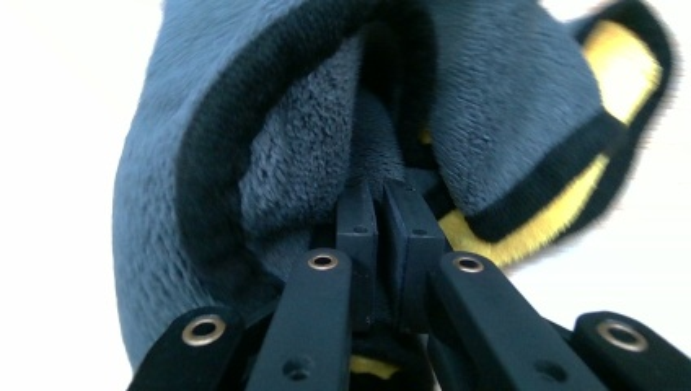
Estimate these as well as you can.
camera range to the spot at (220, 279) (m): 0.083
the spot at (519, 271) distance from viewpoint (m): 0.126
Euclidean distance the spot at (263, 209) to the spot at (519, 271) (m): 0.094
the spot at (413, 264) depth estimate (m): 0.077
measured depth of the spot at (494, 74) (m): 0.105
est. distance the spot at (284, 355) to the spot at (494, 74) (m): 0.097
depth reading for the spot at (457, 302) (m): 0.061
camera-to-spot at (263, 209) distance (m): 0.087
